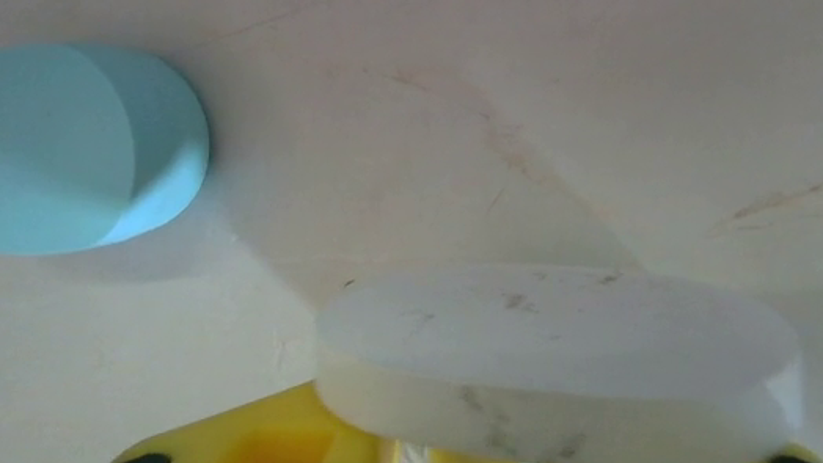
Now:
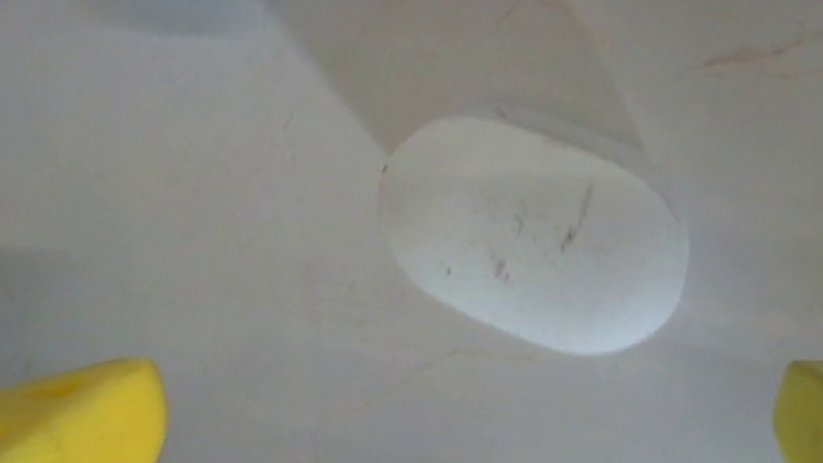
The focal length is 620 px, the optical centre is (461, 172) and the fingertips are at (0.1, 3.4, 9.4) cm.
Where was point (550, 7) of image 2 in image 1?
[540, 185]
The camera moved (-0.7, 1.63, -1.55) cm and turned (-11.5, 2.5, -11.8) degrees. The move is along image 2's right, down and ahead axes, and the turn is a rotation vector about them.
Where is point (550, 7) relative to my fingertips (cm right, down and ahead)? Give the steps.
In image 1: (540, 185)
Lens distortion: small
With the camera's turn undone = (540, 185) rotated by (11.5, -2.5, 11.8) degrees = (522, 74)
Parallax in y = 74 − 7 = 67 px
Pixels from centre = 74 − 172 = -98 px
Depth = (focal length × move down − pixels from centre × move ahead) / parallax = (620 × 1.63 − (-98) × (-1.55)) / 67 = (1010.6 − 151.9) / 67 = 858.7 / 67 = 12.8 cm
Right of the camera = (x − centre x) × depth / focal length = (550 − 461) × 12.8 / 620 = 1.8 cm
Down from the camera = (y − centre y) × depth / focal length = (7 − 172) × 12.8 / 620 = -3.4 cm
From the fingertips = (right, down, depth) − fingertips = (1.8, -3.4, 12.8) − (0.1, 3.4, 9.4) = (1.7, -6.8, 3.4) cm
Between the fingers? no
